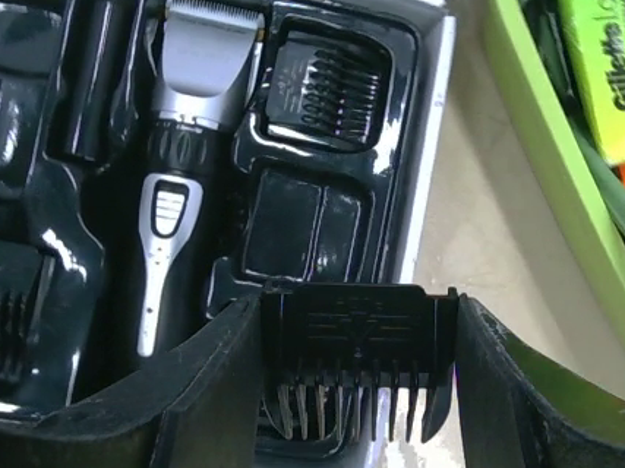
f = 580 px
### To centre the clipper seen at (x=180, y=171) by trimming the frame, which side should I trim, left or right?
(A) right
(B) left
(A)

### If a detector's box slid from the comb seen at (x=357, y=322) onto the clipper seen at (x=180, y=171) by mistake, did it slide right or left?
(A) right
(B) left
(B)

